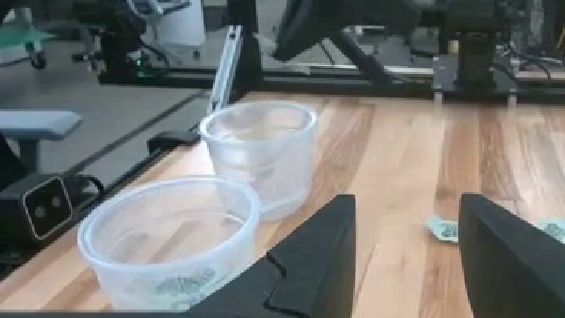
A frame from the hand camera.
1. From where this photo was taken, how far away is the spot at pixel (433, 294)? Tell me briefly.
35.5 centimeters from the camera.
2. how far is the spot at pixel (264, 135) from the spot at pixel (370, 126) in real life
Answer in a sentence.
I'd say 20.4 centimeters.
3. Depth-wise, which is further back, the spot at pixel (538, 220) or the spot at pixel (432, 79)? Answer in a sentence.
The spot at pixel (432, 79) is further.
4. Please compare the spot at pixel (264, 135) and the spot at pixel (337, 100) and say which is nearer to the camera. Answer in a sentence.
The spot at pixel (264, 135) is closer.
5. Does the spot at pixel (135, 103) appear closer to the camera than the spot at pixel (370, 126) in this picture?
no
